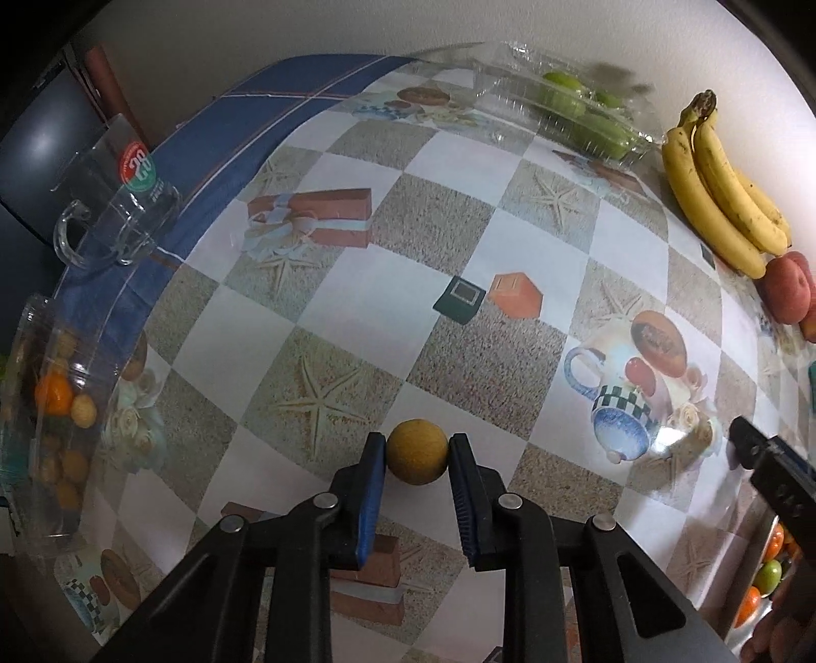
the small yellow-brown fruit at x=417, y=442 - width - 22 mm
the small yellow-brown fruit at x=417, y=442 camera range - 108 mm
